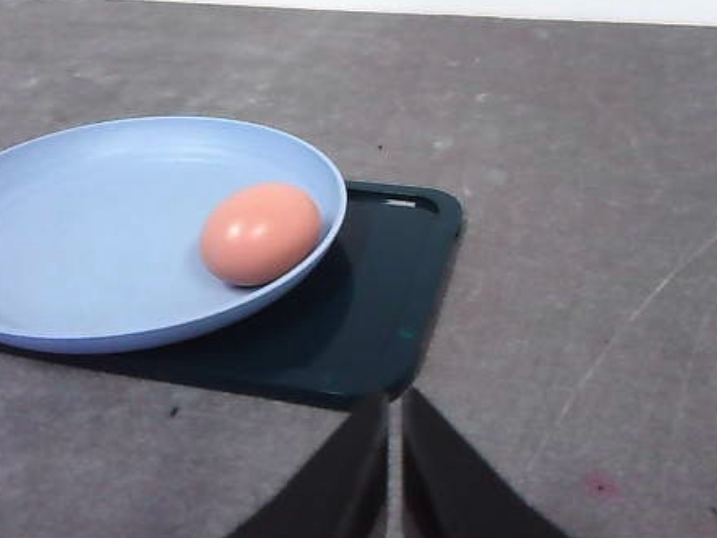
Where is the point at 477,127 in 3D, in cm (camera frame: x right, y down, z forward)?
(8.0, -9.5, 48.6)

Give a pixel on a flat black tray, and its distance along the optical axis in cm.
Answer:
(364, 318), 32.2 cm

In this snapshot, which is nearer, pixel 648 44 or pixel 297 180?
pixel 297 180

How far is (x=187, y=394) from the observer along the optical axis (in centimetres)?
29.4

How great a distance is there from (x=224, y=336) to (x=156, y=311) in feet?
0.111

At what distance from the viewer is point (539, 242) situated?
37.3 centimetres

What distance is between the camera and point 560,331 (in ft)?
1.034

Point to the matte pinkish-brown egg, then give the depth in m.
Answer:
(261, 235), 0.314 m

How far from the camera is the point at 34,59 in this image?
617 millimetres

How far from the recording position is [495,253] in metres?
0.366

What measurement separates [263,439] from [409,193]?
17.5 cm

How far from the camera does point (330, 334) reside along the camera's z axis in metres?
0.314

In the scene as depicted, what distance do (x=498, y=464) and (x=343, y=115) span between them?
30.9cm

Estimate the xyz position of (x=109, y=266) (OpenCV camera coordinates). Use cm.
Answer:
(-11.8, -0.1, 35.4)

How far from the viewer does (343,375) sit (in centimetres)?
28.9

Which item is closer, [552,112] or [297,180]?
[297,180]

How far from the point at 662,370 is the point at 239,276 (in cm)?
18.0

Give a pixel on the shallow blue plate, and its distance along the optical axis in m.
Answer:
(54, 245), 0.367 m

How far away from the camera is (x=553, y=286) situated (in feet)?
1.121

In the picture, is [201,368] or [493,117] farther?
[493,117]
